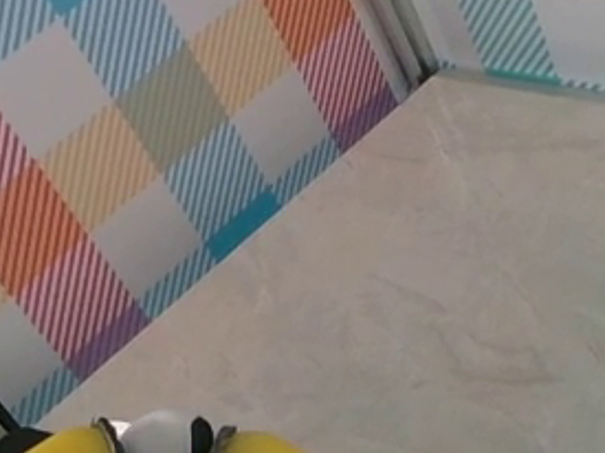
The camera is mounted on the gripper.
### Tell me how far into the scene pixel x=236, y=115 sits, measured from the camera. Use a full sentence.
The z-distance from the camera to pixel x=236, y=115 is 82.3 centimetres.

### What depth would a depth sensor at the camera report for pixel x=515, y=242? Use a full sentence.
The image puts pixel x=515, y=242 at a depth of 64.4 centimetres.

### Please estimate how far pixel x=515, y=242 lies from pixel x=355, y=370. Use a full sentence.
The real-world distance between pixel x=515, y=242 and pixel x=355, y=370 is approximately 14.7 centimetres.

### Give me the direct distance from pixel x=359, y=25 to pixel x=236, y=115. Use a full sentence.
Measured point to point, pixel x=359, y=25 and pixel x=236, y=115 are 16.6 centimetres apart.

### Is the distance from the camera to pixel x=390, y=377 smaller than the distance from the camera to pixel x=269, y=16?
yes

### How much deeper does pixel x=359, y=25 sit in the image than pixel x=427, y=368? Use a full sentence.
The depth offset of pixel x=359, y=25 relative to pixel x=427, y=368 is 29.4 centimetres.

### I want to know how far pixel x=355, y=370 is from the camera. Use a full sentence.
The depth of pixel x=355, y=370 is 61.2 centimetres.

